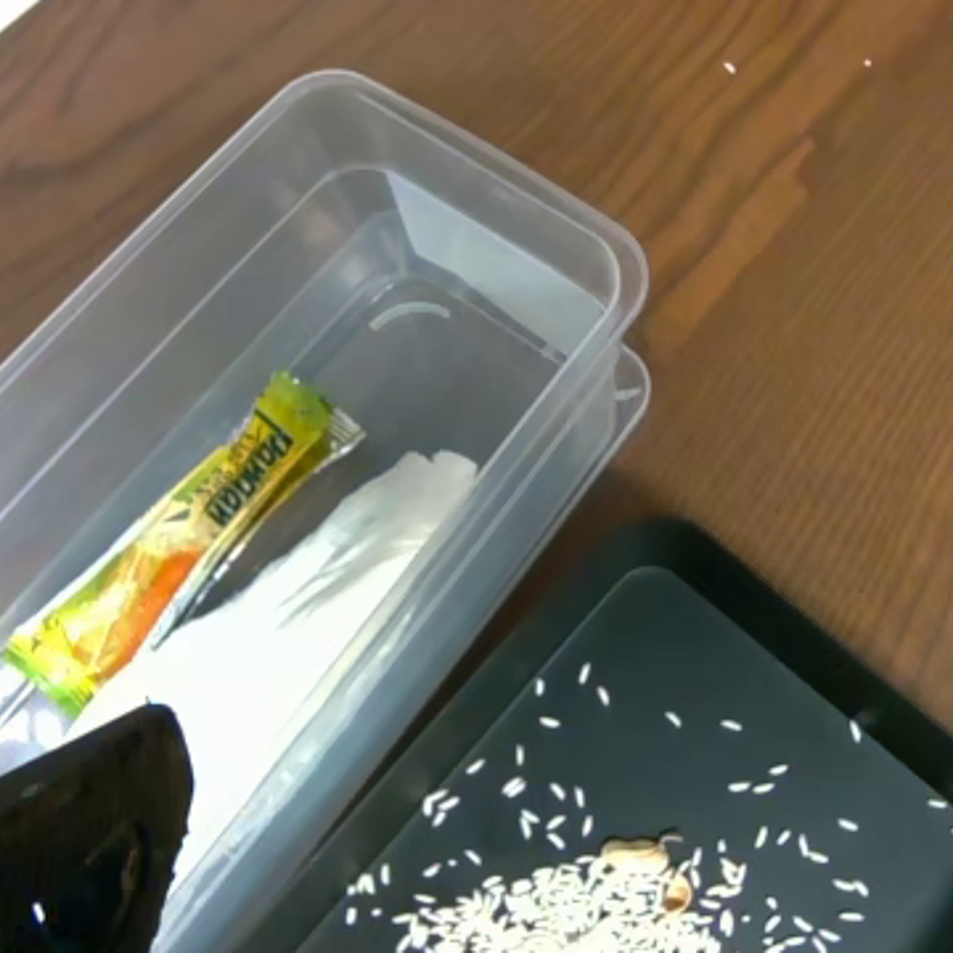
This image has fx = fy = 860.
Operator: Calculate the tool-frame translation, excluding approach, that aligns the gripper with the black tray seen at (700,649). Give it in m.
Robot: right 0.033 meters, then down 0.110 meters
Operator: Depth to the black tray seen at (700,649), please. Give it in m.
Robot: 0.300 meters
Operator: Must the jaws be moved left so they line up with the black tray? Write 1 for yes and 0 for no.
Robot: 0
